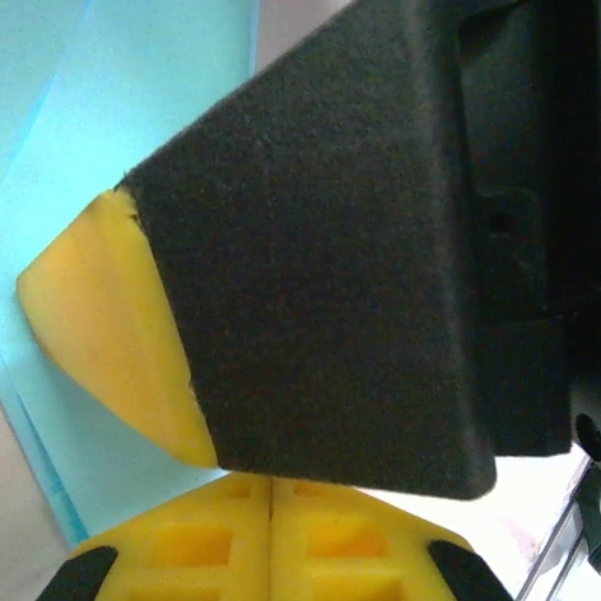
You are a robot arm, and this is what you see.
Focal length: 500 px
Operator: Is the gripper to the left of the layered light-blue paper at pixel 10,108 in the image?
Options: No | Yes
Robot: No
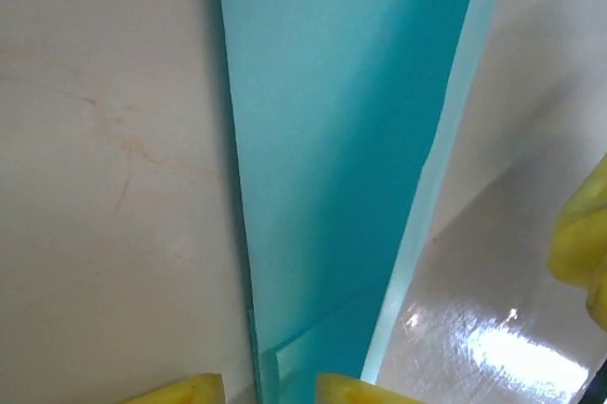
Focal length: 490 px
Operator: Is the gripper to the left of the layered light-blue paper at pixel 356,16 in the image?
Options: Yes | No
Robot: Yes
